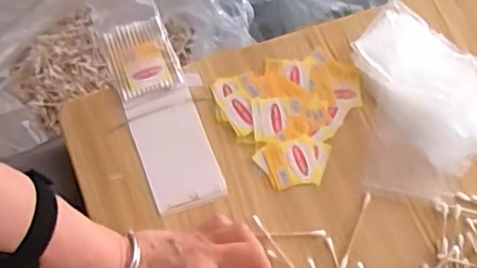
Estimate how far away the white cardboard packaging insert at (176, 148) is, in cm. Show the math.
Edges: (152, 94), (194, 207)
Physical size ≈ 10.5 cm
Apparent size = √((194 − 152)² + (207 − 94)²) = 121 px
Focal length ≈ 600 px
Distance from the camera = focal length × physical size ÷ apparent size = 600 × 10.5 ÷ 121 = 52.1 cm
